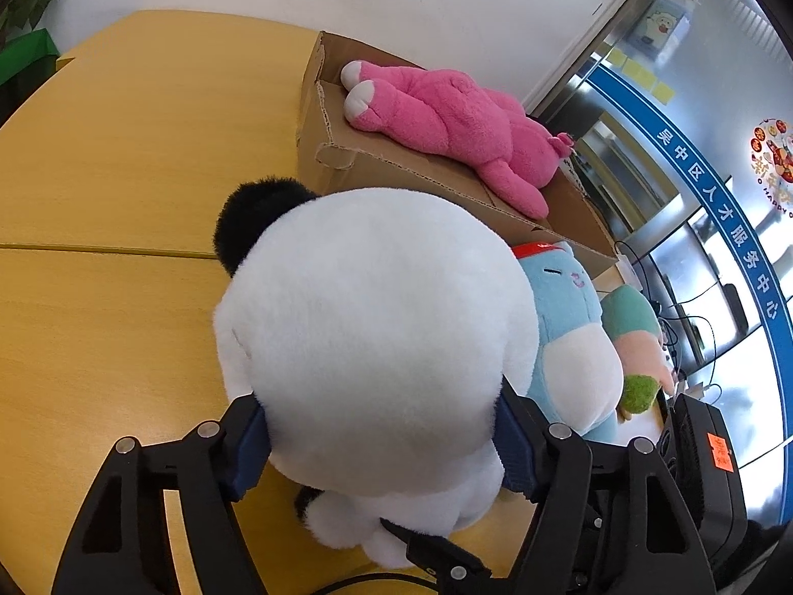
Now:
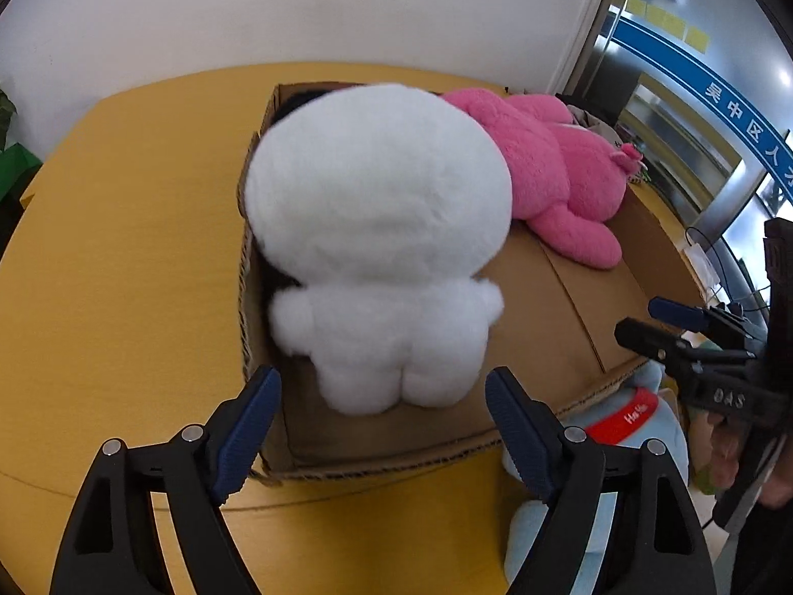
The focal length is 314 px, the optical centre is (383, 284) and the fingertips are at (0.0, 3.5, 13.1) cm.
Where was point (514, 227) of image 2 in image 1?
[466, 171]
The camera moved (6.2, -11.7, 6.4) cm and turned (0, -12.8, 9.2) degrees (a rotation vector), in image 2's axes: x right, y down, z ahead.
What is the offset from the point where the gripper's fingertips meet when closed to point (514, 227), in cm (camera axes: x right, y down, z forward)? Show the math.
Match in image 1: (466, 171)
Lens distortion: too large to triangulate
Depth by eye ≈ 31.9 cm
Right of the camera ≈ 14.4 cm
Down from the camera ≈ -6.2 cm
From the fingertips = (right, down, depth) - fingertips = (14.4, -6.2, 31.9) - (0.0, 3.5, 13.1) = (14.4, -9.7, 18.8) cm
Between the fingers? no
